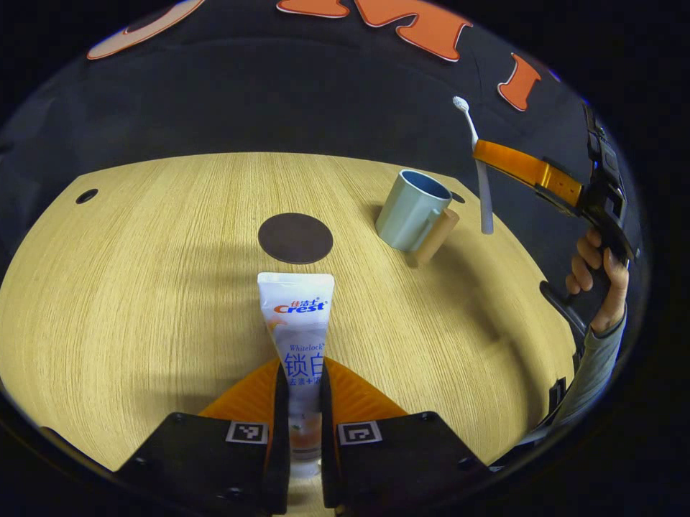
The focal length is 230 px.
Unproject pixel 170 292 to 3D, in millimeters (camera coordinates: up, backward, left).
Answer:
(-40, -183, 176)

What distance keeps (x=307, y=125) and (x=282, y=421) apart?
562 mm

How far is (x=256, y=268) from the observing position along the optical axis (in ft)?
0.782

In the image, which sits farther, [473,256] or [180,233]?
[473,256]

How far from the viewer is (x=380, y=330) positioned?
0.758 feet

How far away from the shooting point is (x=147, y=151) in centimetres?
33.8

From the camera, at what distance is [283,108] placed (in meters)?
0.381

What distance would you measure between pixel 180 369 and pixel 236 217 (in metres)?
0.229

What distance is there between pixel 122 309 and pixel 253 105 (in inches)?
18.68

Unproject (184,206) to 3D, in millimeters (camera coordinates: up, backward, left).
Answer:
(91, -269, 231)

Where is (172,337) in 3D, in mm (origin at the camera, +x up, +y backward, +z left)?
(-84, -155, 154)

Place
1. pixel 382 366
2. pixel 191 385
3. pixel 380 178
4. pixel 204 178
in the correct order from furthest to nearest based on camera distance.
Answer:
pixel 380 178, pixel 204 178, pixel 382 366, pixel 191 385

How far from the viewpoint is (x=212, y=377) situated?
0.146 m

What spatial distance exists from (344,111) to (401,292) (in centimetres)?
44.8

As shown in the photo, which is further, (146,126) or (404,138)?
(404,138)

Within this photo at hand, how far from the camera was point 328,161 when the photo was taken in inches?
18.96

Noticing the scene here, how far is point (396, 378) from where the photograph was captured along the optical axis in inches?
7.79

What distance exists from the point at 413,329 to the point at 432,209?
0.544 feet

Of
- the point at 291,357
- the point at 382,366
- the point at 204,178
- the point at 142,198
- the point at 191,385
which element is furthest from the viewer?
the point at 204,178

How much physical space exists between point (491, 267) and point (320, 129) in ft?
1.624

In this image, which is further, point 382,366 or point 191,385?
point 382,366

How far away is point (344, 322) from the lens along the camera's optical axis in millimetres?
226

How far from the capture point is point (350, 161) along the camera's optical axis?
518mm
